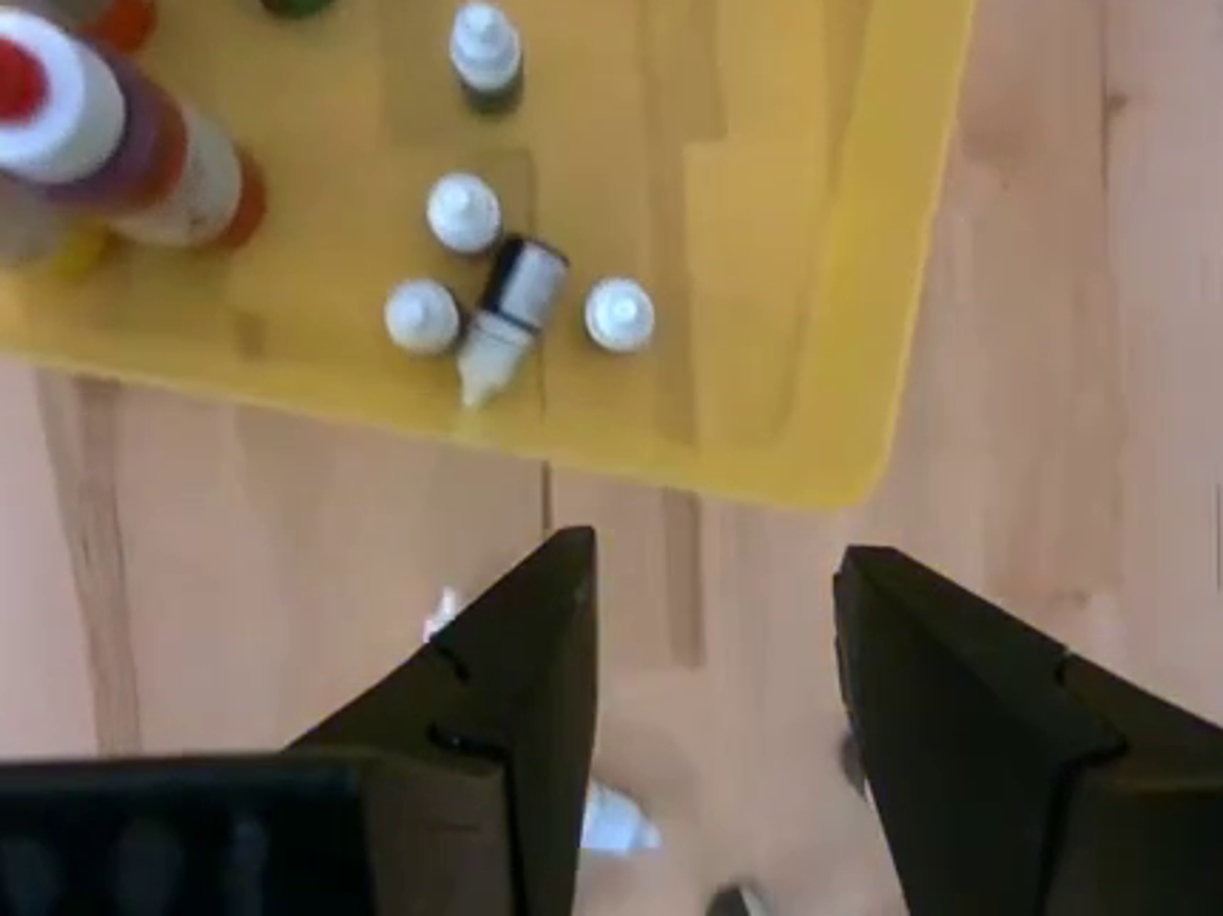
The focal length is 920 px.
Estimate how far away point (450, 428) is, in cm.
26.7
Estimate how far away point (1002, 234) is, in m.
0.28
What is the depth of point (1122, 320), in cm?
28.5
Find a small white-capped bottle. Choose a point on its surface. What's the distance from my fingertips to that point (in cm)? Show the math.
Where the fingertips would meet: pixel (730, 573), depth ≈ 11.0 cm
Small white-capped bottle: pixel (462, 203), depth ≈ 22.2 cm
Forward = object depth − fingertip depth = 22.2 − 11.0 = 11.2 cm
Right of the fingertips ≈ -5.4 cm
Down from the fingertips ≈ -7.0 cm
Straight-line distance = √(forward² + right² + down²) = √(11.2² + (-5.4)² + (-7.0)²) = 14.3 cm
